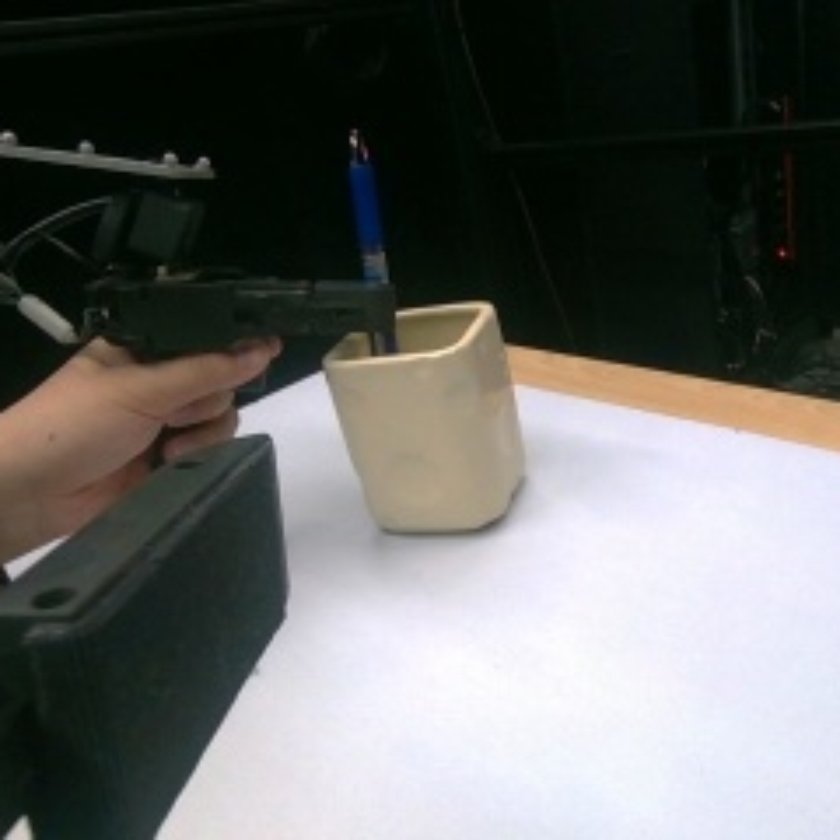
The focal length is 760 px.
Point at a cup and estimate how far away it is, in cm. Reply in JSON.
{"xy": [425, 397], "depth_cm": 38.1}
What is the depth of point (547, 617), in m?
0.35
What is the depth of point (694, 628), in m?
0.33
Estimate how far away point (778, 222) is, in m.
2.09
